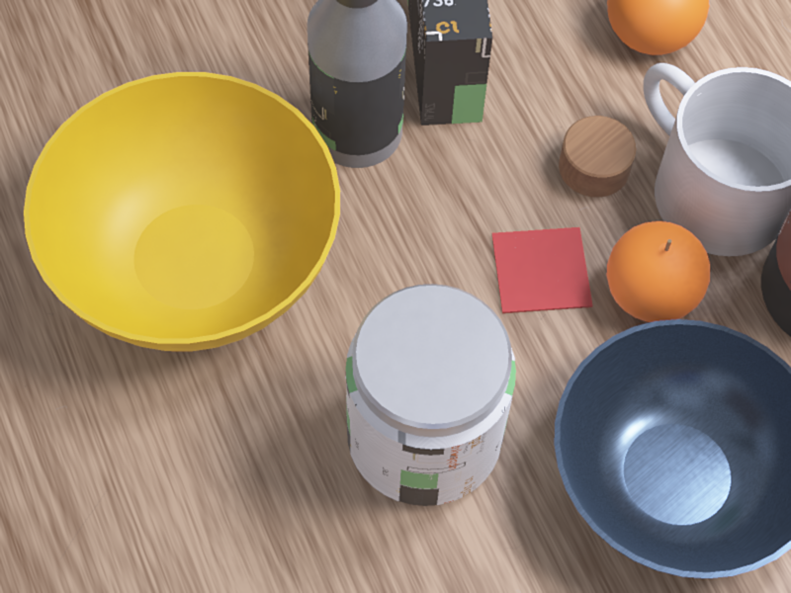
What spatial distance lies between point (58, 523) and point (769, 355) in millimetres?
408

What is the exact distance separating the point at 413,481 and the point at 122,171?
0.272 meters

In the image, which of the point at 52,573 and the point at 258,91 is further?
the point at 258,91

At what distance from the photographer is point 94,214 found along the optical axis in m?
0.927

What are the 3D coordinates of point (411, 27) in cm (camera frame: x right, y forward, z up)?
(1.1, 100.6, 17.6)

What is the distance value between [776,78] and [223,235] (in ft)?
1.130

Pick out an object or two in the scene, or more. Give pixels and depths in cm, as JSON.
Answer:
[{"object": "bowl", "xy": [681, 448], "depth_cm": 88.2}]

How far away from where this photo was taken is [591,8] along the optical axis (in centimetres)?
102.9

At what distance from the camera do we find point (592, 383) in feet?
2.847

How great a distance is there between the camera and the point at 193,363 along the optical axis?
905mm

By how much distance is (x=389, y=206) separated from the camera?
956 millimetres

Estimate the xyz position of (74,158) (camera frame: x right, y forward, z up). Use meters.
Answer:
(-0.190, 0.912, 0.082)

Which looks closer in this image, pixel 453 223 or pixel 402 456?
pixel 402 456

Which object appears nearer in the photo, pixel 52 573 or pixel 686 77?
pixel 52 573

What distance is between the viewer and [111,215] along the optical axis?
0.934 metres

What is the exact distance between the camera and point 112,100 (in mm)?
911

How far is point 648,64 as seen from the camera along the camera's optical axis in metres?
1.009

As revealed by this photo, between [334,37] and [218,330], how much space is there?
18.3 cm
